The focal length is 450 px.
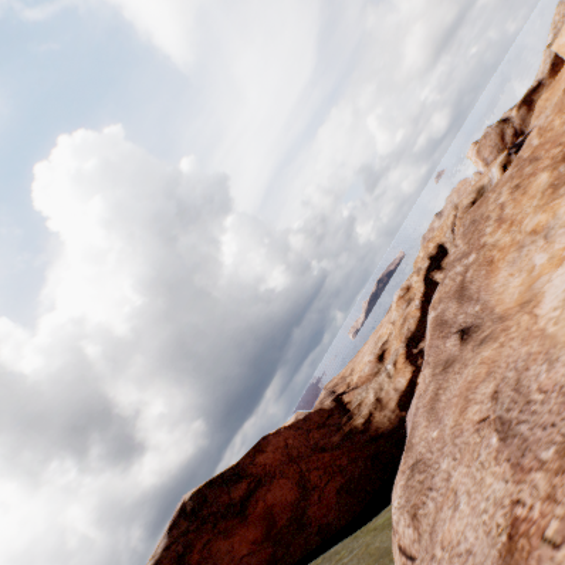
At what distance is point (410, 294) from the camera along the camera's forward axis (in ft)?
139

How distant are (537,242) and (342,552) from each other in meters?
14.5

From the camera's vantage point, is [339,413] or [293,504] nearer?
[293,504]

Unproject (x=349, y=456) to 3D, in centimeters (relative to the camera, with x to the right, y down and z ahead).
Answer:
(424, 1078, 2648)

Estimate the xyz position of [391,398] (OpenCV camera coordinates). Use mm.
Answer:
(7841, 8313, 30846)

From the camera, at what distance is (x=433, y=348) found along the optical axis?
61.0 ft

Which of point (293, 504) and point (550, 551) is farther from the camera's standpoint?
point (293, 504)

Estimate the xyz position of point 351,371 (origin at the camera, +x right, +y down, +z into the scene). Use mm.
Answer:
(8112, 10357, 50590)

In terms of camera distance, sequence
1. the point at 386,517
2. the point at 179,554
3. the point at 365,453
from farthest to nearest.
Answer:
the point at 365,453 → the point at 179,554 → the point at 386,517

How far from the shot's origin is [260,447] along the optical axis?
2809cm

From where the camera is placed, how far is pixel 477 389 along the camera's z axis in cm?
1132

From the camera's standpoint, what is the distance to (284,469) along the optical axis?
87.0 feet

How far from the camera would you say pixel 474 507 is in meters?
7.29

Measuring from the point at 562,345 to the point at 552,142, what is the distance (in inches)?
761

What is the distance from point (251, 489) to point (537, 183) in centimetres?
2242

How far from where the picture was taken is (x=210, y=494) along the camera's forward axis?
25.5m

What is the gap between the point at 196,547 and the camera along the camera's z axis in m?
23.0

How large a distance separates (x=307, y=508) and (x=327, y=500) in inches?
48.7

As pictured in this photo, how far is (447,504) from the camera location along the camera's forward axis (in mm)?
8724

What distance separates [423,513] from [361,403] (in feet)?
85.4

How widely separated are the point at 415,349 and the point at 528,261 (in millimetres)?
17994

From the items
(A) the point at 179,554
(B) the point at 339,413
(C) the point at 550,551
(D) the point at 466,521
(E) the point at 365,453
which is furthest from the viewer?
(B) the point at 339,413

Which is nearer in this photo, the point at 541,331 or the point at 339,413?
the point at 541,331
